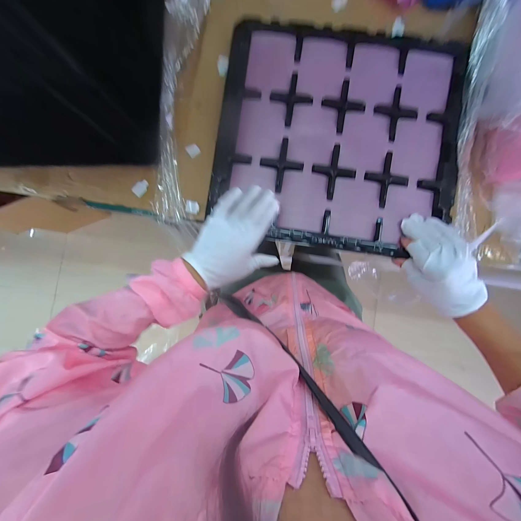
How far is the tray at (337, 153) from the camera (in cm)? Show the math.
Endpoints: (218, 123), (457, 158)
Physical size ~ 37.7 cm
Size in the image = sqrt((457 - 218)**2 + (158 - 123)**2) = 242 px
Focal length ~ 230 px
Distance from the camera = focal length * physical size / size in the image = 230 * 37.7 / 242 = 35.8 cm
